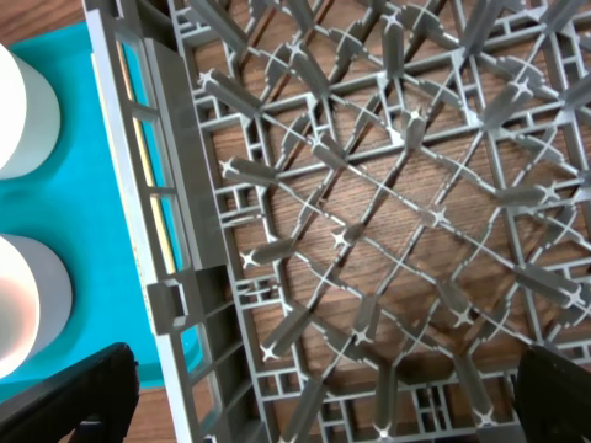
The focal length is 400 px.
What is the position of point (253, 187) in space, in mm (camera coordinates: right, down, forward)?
(-32, -26, 312)

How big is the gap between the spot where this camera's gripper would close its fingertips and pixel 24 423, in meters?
0.057

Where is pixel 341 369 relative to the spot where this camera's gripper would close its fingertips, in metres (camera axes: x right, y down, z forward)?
(0.028, 0.077, 0.204)

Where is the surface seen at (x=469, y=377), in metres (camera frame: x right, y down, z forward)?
(0.104, 0.093, 0.231)

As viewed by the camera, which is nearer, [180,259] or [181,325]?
[181,325]

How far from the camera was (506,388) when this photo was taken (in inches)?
10.37

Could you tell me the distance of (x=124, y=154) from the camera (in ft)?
0.760

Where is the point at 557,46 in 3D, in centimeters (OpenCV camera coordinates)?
(17.2, -11.5, 24.7)

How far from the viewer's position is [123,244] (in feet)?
1.137

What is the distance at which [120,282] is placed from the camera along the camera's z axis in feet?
1.144

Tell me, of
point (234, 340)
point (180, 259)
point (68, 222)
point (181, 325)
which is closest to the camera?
point (181, 325)

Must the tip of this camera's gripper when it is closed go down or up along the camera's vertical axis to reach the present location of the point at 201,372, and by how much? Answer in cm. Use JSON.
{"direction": "down", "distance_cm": 5.7}

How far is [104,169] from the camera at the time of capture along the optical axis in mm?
350

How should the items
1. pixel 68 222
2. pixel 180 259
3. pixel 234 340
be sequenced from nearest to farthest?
pixel 180 259 < pixel 234 340 < pixel 68 222

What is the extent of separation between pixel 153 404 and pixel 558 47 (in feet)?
1.346

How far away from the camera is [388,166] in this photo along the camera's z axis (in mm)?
286

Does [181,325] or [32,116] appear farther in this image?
[32,116]

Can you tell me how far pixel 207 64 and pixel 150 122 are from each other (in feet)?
0.290

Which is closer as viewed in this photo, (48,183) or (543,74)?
(543,74)

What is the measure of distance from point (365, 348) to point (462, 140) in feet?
0.546

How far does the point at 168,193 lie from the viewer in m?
0.257

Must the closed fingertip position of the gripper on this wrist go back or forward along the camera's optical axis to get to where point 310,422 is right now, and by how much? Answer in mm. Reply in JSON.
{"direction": "forward", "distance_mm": 153}

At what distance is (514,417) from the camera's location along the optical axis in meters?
0.261

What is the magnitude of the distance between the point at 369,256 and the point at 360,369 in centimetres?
8.5

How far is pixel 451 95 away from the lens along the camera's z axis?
0.253 metres

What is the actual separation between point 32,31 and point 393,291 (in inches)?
15.18

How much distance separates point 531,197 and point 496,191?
57 mm
